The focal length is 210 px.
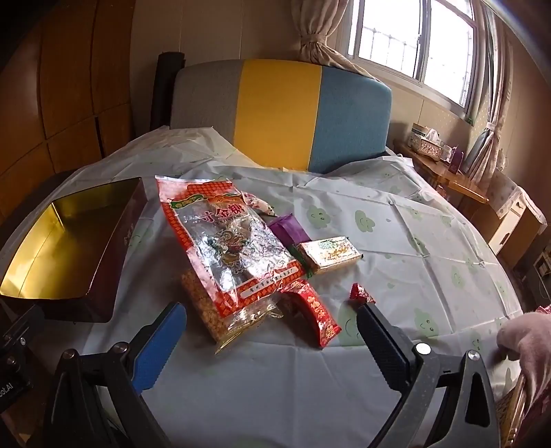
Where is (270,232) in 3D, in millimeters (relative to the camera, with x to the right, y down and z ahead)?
(-1, -11, 278)

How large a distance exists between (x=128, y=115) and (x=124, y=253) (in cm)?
144.1

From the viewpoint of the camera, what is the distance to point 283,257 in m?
0.26

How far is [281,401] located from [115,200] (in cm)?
44.3

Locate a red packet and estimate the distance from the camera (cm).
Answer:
[317,317], 21.1 cm

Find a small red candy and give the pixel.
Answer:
[360, 295]

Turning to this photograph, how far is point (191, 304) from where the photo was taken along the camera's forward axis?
223 mm

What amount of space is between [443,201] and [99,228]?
99.4cm

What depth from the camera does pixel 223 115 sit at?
2.874ft

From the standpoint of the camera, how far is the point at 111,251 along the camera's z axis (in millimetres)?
208

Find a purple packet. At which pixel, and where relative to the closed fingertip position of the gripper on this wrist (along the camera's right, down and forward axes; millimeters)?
(289, 231), offset (26, -50, 170)

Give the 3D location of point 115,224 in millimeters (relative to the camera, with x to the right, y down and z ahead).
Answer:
(-282, -30, 309)

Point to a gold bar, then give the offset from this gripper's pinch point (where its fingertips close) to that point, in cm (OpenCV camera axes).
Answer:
(329, 255), offset (7.9, -1.6, 15.3)

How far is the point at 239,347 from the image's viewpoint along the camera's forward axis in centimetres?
19.5

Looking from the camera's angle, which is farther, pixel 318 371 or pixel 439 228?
pixel 439 228

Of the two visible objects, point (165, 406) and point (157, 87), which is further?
point (157, 87)

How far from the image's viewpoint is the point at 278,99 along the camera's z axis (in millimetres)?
818

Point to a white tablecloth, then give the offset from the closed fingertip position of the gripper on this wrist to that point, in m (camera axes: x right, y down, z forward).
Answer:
(396,241), offset (0.240, -0.035, 0.226)

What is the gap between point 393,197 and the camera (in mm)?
479

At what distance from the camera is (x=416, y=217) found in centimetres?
43.0

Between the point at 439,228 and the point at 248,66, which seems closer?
the point at 439,228

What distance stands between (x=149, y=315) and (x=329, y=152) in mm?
971
